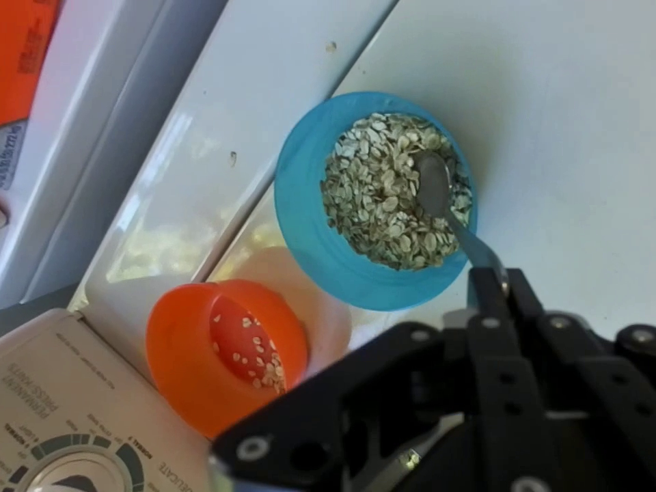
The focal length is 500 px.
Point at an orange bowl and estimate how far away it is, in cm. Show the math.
Pixel: (194, 383)
Opposite edges: (156, 387), (286, 303)
Size in the image = √((286 − 156)² + (387 − 303)²) = 155 px
Real size ≈ 11.7 cm
Depth = focal length × real size / size in the image = 500 × 11.7 / 155 = 37.7 cm
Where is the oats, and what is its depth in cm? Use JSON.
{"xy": [382, 206], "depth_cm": 29.4}
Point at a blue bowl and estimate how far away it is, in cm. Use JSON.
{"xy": [378, 291], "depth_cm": 30.7}
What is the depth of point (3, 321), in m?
0.539
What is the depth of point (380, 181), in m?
0.291
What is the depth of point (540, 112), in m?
0.273
